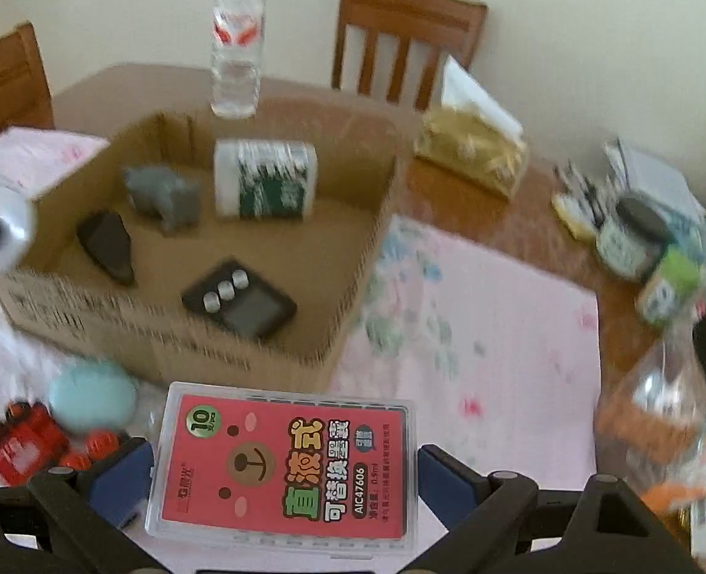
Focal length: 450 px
- depth of the spot at x=610, y=16: 928 millimeters
- the spot at x=38, y=147 z distance from camera: 458 millimeters
- 3D distance between the spot at x=388, y=274 and the spot at x=597, y=408: 206 millimeters
- farther from lens, the spot at x=488, y=166 or the spot at x=81, y=193: the spot at x=488, y=166
